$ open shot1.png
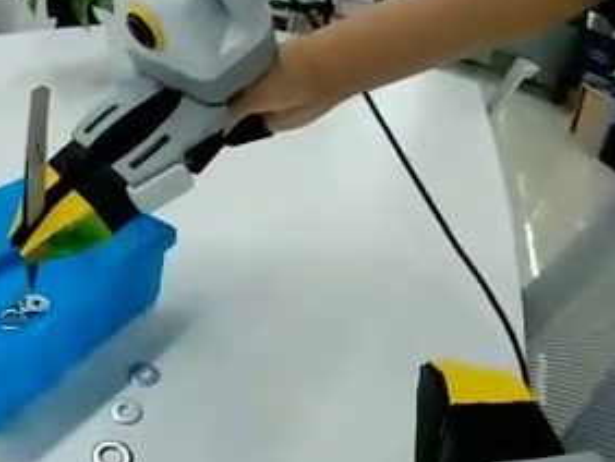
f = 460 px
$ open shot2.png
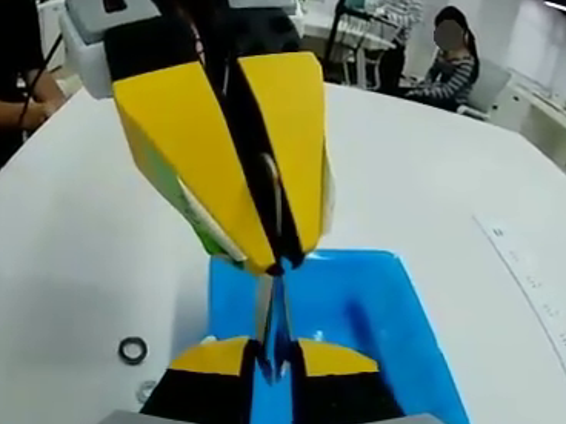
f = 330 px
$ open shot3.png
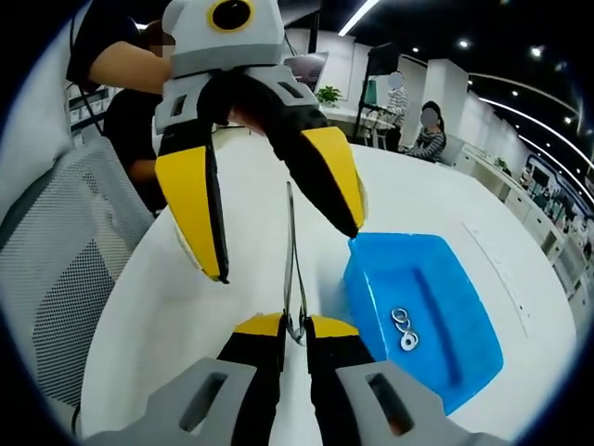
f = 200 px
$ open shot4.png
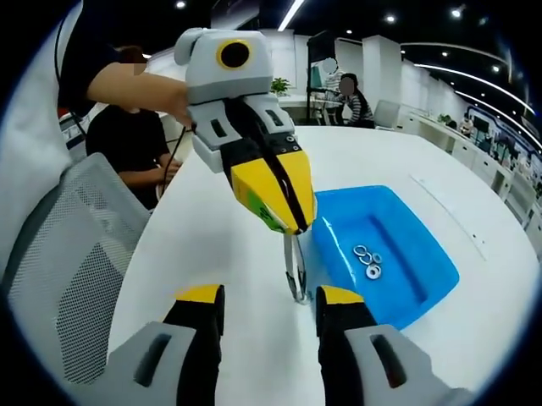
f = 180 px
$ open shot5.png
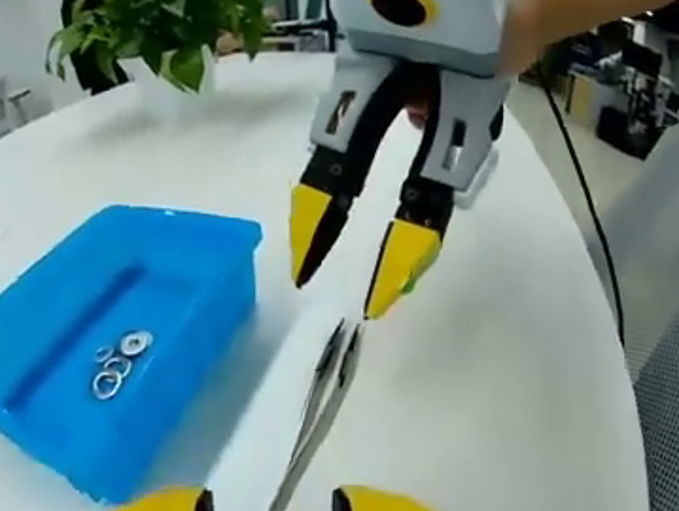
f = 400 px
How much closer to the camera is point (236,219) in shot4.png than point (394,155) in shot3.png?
15.1 in

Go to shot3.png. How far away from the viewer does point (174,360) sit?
About 4.3 in

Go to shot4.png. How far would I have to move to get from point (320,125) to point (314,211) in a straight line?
About 94.4 in

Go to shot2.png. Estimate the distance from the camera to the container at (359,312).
About 8.8 in

